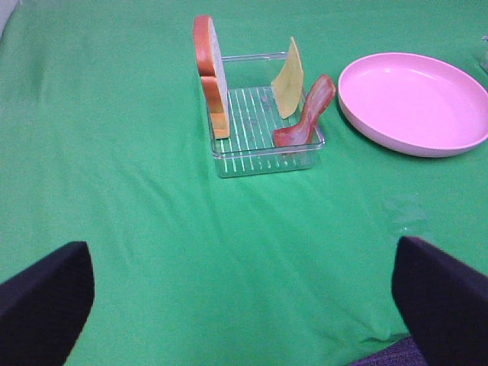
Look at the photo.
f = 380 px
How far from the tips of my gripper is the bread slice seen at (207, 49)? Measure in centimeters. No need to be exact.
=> Looks like 33 cm.
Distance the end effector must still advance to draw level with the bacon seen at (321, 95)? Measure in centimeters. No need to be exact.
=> 35 cm along the approach axis.
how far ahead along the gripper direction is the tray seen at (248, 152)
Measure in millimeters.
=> The tray seen at (248, 152): 314 mm.
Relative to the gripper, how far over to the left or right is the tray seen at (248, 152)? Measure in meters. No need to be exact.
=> Maybe 0.01 m to the right.
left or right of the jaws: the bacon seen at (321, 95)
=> From what I can see, right.
